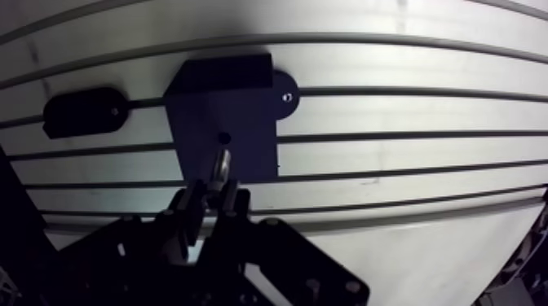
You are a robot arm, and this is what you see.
camera depth of the surface at (x=293, y=44) = 24.5 centimetres
far object the surface at (x=389, y=205) vs the surface at (x=287, y=135) = The surface at (x=389, y=205)
d(the surface at (x=389, y=205), the surface at (x=72, y=164)) = 38.7 centimetres
the surface at (x=72, y=164) rearward offset from the surface at (x=365, y=29) = 8.1 centimetres
